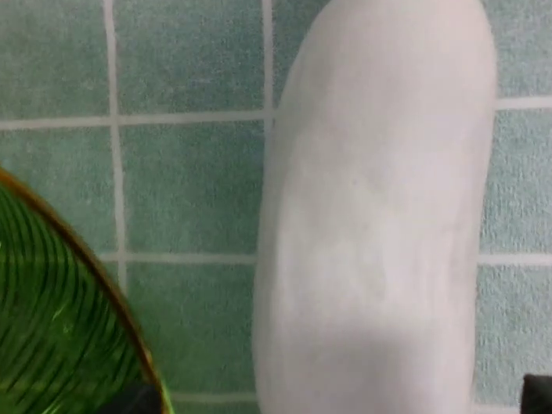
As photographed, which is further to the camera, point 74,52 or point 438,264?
point 74,52

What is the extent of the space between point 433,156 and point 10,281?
0.442 feet

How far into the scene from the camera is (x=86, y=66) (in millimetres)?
204

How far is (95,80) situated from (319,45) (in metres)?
0.083

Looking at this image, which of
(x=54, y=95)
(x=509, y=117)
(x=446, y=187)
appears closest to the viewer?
(x=446, y=187)

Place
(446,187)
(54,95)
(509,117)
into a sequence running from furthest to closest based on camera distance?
(54,95), (509,117), (446,187)

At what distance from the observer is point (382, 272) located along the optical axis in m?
0.134

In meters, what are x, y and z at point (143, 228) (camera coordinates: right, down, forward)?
(-0.037, 0.006, 0.202)

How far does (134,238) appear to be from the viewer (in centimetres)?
20.3

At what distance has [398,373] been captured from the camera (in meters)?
0.134

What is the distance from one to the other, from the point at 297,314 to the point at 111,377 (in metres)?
0.083

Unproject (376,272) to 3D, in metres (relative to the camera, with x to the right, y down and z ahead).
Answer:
(0.019, 0.013, 0.135)

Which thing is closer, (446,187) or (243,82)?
(446,187)

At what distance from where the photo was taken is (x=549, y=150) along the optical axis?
0.172 m

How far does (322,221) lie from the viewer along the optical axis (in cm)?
13.9

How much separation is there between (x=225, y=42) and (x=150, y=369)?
0.088 m

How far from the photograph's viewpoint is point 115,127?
0.203m

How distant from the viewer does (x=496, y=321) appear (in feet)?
0.579

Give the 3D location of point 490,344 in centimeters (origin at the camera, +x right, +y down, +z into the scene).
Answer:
(5.5, 3.5, 17.7)

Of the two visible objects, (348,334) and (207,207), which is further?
(207,207)

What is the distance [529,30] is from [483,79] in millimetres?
50

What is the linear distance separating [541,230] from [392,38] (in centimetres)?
6.8

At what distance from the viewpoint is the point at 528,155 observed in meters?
0.174
